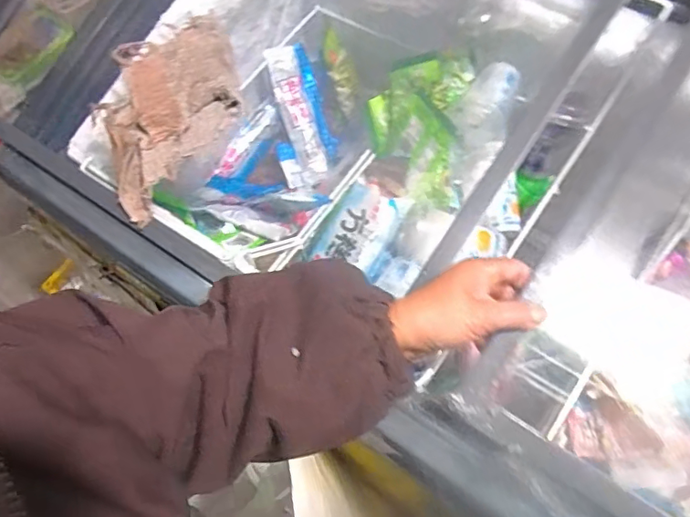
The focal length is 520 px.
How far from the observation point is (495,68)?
71.2 cm

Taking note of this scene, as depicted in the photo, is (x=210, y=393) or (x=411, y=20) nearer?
(x=210, y=393)

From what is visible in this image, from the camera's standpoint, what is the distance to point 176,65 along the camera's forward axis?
52.7cm

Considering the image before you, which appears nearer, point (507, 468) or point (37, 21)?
point (507, 468)

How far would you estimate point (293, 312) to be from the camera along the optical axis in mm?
373

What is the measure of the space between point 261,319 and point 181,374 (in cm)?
7.0

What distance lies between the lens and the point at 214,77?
20.38 inches

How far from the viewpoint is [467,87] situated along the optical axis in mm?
729

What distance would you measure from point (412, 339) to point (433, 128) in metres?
0.304

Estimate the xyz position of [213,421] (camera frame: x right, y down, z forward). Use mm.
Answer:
(-98, 122, 370)

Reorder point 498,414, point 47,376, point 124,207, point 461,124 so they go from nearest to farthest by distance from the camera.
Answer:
point 47,376 → point 498,414 → point 124,207 → point 461,124

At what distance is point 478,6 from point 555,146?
21.6 cm

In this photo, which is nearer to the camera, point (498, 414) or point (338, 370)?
point (338, 370)

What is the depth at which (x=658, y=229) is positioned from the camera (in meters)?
0.746

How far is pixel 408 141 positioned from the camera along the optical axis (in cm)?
64.4

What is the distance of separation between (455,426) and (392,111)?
16.24 inches

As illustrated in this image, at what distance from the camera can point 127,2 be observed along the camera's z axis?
117.7 cm

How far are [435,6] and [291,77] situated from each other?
0.731 feet

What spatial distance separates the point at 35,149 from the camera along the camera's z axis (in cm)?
55.2

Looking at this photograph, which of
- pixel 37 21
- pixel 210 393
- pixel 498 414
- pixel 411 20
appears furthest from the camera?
pixel 37 21

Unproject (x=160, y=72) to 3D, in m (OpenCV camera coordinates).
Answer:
(-0.191, -0.191, 0.530)

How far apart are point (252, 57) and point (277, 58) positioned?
0.038 m

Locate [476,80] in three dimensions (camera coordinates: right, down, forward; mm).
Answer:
(172, -234, 721)
